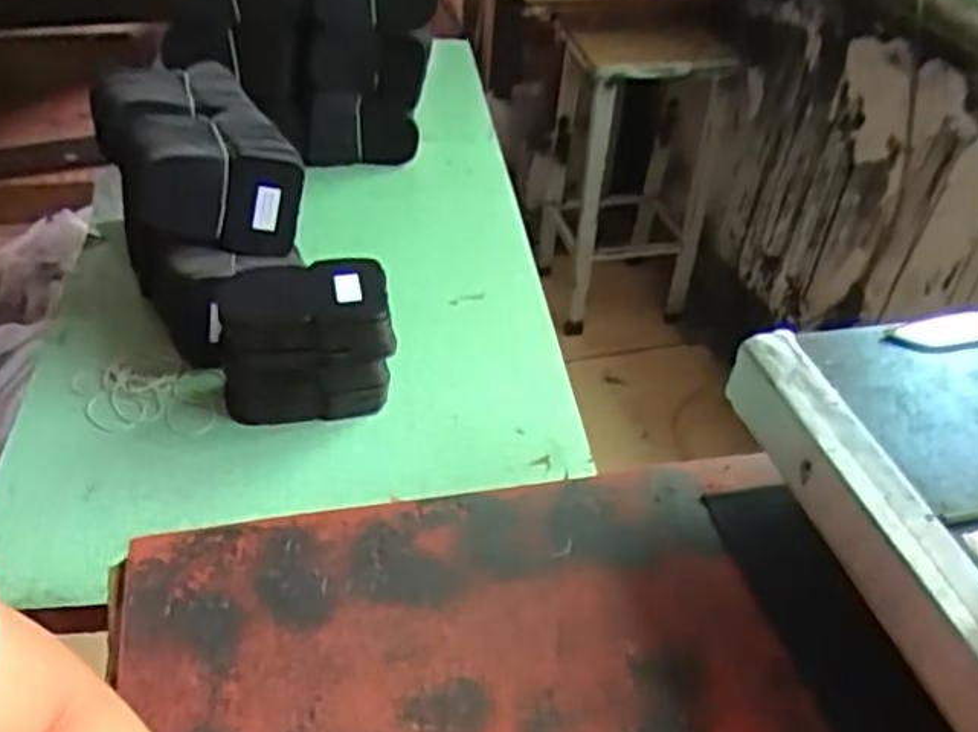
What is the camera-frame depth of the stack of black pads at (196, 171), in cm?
88.8
